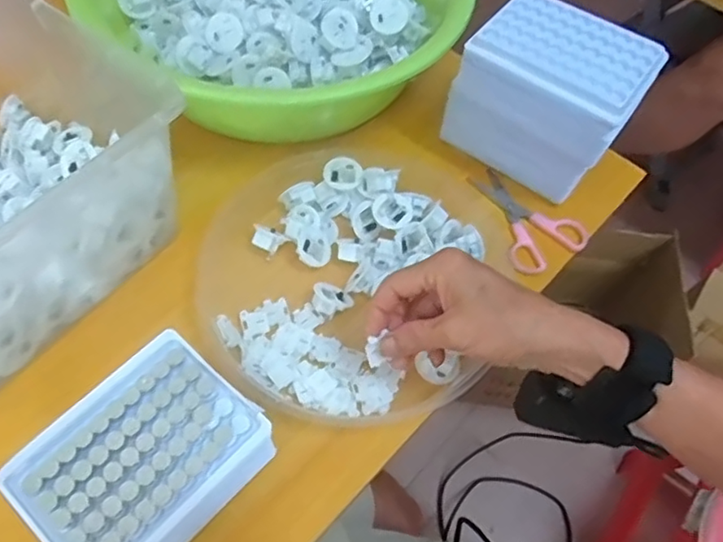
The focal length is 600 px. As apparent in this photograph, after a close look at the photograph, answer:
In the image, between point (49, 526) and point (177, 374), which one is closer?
point (49, 526)

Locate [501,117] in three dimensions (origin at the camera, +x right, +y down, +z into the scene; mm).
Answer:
(112, -123, 482)

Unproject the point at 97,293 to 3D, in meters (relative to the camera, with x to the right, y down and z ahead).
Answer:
(-0.201, 0.017, 0.450)

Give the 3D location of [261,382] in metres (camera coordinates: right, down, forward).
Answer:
(-0.071, 0.079, 0.421)

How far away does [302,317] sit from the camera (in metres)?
0.460

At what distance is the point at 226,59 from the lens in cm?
50.7

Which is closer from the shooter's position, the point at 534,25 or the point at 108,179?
the point at 108,179

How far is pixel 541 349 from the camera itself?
34.1 cm

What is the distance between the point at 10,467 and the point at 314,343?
20.8 cm

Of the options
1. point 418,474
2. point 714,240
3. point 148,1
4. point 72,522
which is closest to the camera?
point 72,522

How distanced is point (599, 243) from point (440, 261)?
602mm

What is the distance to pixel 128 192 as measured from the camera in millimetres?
419

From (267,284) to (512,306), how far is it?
208 mm

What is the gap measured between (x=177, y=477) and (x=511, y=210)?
34.8 cm

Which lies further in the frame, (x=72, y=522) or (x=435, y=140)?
(x=435, y=140)

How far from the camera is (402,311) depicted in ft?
1.332

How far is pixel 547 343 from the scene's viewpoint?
338mm

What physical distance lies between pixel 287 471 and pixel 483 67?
1.077 feet

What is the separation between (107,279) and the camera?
44.6cm

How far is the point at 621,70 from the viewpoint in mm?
443

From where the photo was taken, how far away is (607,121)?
0.430 m

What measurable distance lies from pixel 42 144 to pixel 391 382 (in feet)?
1.122

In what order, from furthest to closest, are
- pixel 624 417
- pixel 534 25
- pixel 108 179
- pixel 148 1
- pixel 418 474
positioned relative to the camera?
pixel 418 474
pixel 148 1
pixel 534 25
pixel 108 179
pixel 624 417
